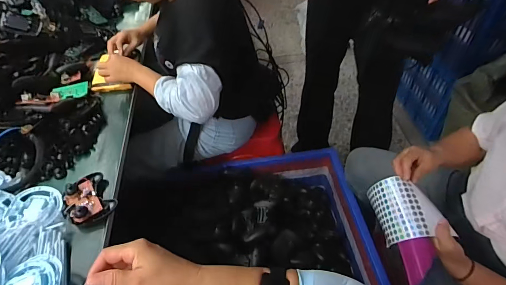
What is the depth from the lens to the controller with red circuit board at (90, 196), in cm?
68.4
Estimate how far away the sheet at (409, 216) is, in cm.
66.0
